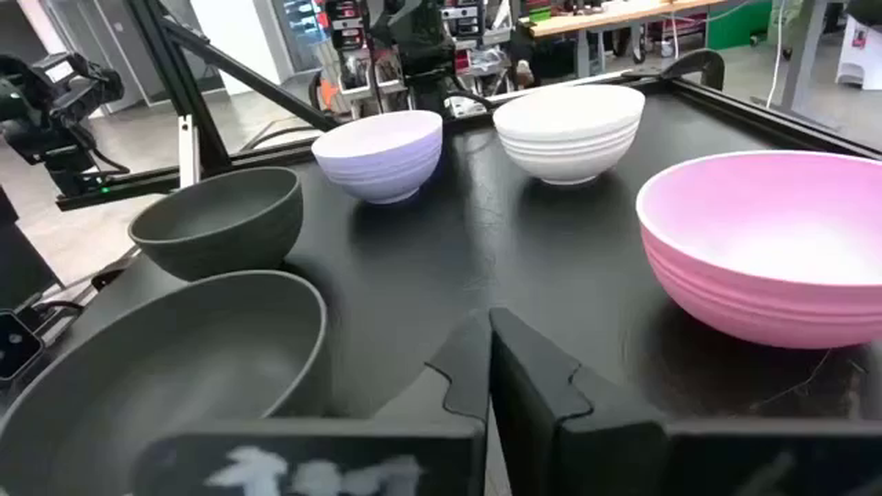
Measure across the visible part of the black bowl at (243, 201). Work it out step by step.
True size ≈ 14.0 cm
Opposite edges: (133, 238), (302, 212)
Size in pixels = √((302 − 133)² + (238 − 212)²) = 171 px
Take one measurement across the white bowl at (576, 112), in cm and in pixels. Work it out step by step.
True size ≈ 14.3 cm
Opposite edges: (493, 119), (643, 107)
Size in pixels = √((643 − 493)² + (119 − 107)²) = 150 px
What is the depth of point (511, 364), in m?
0.079
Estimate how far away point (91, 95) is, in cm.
75.9
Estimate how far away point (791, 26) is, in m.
2.550
